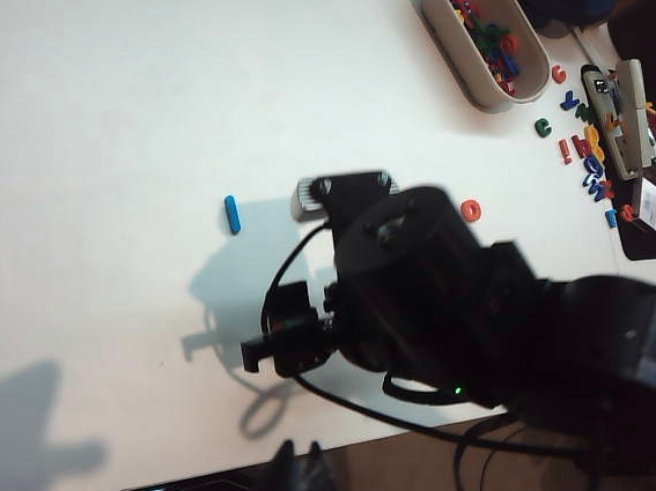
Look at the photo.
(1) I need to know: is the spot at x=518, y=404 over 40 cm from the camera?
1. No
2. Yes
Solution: 1. No
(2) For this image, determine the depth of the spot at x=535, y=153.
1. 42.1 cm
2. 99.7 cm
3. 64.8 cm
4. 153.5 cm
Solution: 3. 64.8 cm
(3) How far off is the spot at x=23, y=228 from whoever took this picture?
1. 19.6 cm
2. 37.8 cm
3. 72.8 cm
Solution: 2. 37.8 cm
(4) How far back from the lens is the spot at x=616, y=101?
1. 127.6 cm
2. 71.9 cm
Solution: 2. 71.9 cm
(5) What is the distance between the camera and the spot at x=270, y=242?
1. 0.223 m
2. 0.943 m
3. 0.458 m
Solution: 3. 0.458 m
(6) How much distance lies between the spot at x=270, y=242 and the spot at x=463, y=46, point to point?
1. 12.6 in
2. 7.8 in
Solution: 1. 12.6 in
